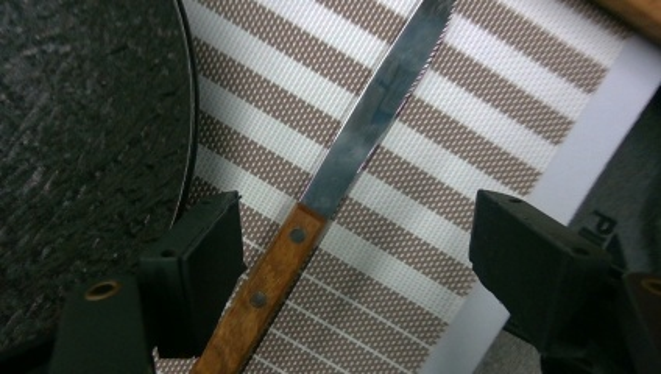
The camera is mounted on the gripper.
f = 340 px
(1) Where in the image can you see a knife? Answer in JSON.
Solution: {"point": [312, 218]}
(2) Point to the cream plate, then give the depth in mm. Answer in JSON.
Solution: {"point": null, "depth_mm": null}
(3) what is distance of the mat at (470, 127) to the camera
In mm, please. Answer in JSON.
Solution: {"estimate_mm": 127}
